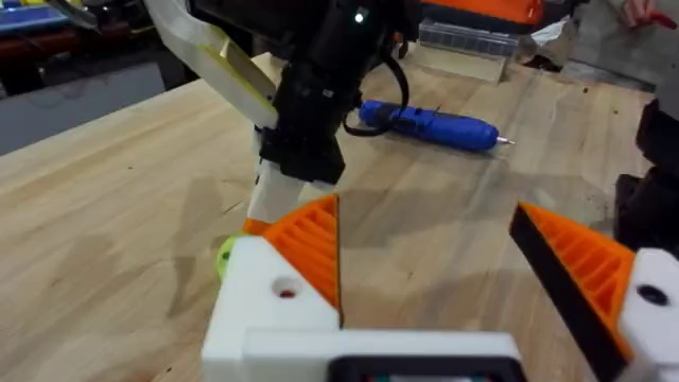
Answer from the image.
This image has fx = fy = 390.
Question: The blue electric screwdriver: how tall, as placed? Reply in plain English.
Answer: It's 42 millimetres tall.

